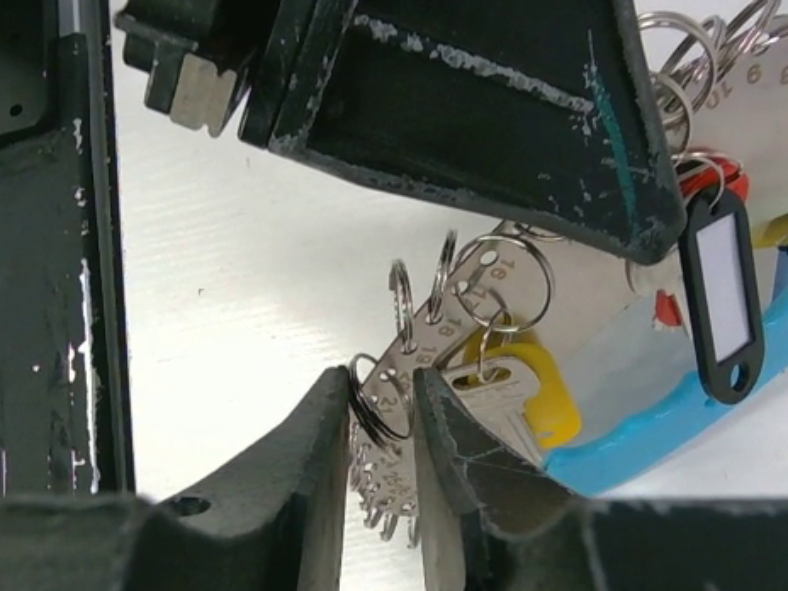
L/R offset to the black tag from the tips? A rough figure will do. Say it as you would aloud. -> three inches right
